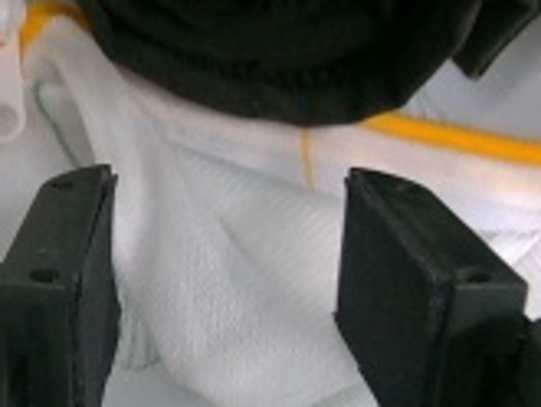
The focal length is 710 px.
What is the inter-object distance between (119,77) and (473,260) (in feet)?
0.22

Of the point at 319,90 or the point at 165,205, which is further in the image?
the point at 319,90

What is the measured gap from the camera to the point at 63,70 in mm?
118

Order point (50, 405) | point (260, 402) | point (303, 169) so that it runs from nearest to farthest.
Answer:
point (50, 405) < point (260, 402) < point (303, 169)

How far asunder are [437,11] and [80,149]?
0.07 m

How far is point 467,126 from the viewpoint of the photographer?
16.7cm

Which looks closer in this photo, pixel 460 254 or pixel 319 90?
pixel 460 254

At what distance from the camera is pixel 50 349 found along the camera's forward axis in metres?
0.07

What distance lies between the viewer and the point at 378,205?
92mm

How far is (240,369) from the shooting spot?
110mm

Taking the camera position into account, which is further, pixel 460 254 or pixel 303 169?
pixel 303 169

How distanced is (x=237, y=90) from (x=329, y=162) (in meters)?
0.02

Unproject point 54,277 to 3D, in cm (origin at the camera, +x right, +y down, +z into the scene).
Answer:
(-2.2, 0.7, 7.0)

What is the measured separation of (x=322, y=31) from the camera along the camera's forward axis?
0.442 feet

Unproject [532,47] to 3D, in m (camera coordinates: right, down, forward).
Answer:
(0.065, -0.039, 0.189)

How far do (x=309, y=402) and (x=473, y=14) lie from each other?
0.231 feet

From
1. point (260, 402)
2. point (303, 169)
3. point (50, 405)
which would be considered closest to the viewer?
point (50, 405)

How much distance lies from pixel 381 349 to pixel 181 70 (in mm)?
63

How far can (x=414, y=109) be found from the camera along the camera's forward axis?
6.54 inches

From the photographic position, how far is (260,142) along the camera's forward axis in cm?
13.5

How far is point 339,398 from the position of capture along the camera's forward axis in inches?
4.55

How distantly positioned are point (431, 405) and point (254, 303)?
4.1cm

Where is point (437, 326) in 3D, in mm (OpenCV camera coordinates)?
(17, 13, 75)
